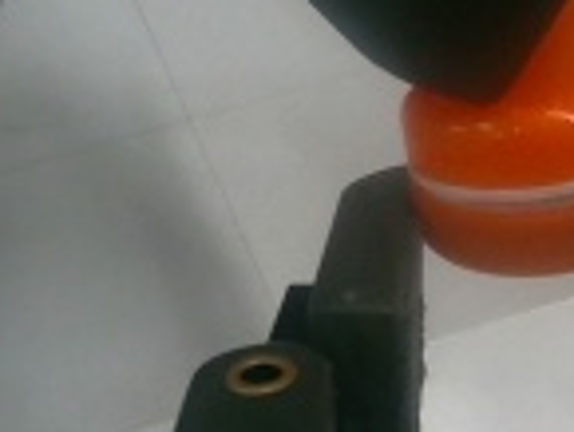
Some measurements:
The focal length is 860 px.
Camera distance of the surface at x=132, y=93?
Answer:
27.6 cm
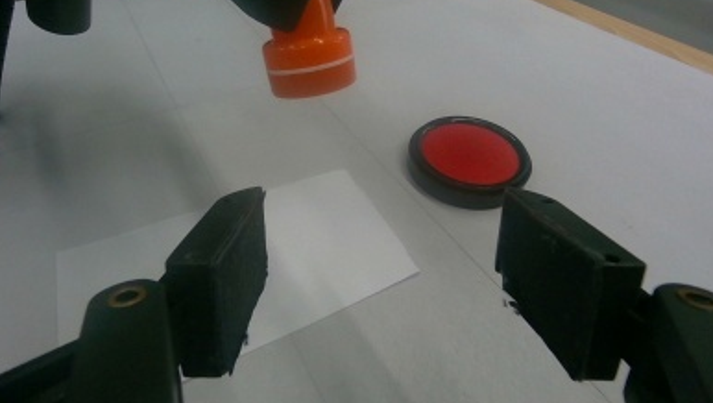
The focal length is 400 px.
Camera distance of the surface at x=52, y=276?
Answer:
17.8 cm
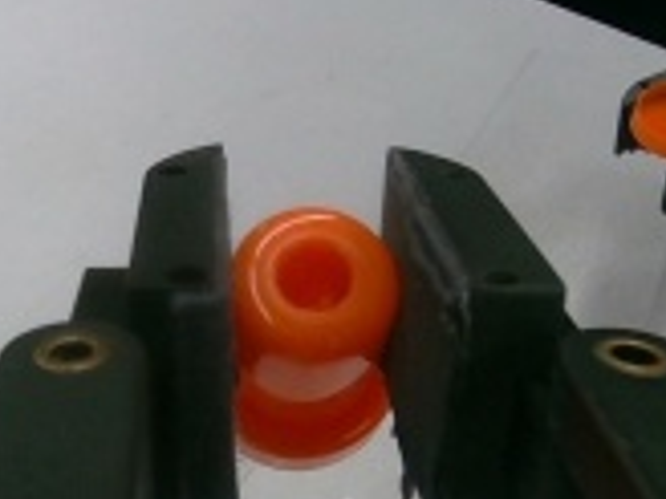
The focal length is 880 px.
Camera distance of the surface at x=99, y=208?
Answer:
30.6 cm
